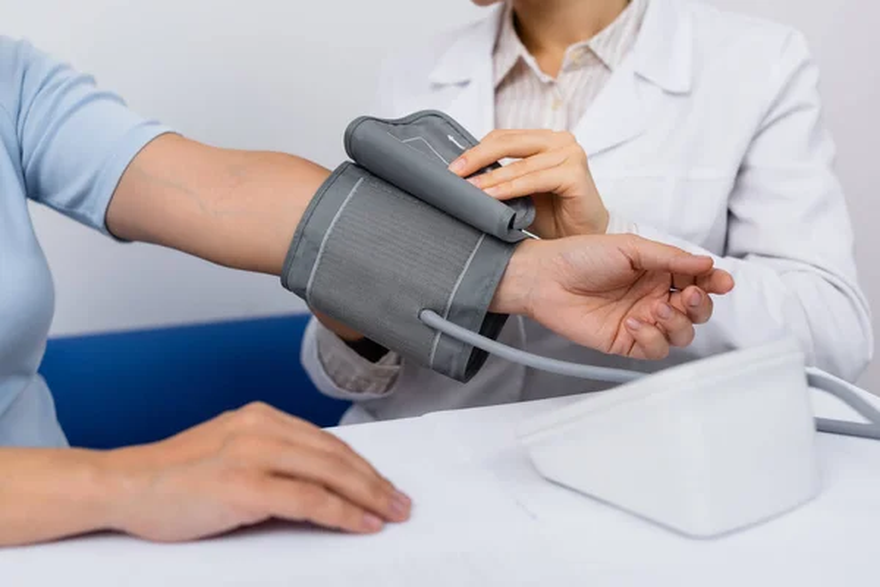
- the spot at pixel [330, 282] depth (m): 1.044
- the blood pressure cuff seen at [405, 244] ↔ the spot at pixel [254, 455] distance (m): 0.246
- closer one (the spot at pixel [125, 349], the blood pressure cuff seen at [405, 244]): blood pressure cuff seen at [405, 244]
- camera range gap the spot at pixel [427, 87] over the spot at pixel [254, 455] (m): 0.629
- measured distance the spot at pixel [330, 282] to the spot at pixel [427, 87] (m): 0.489
